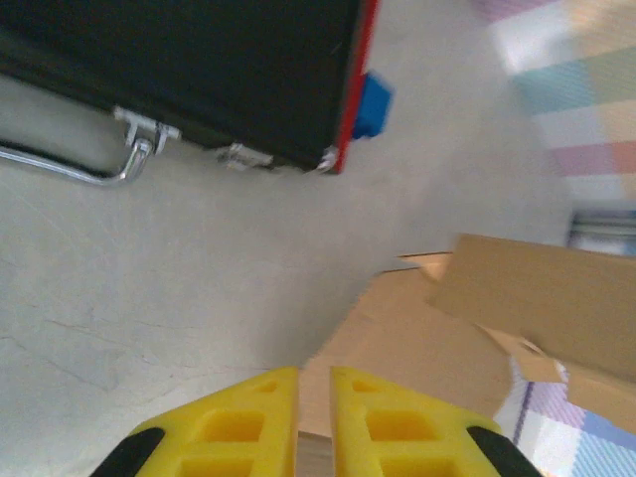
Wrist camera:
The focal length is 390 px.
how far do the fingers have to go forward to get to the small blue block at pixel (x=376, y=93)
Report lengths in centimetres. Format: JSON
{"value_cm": 25.3}

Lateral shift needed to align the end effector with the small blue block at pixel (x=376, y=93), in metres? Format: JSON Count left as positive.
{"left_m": -0.049}

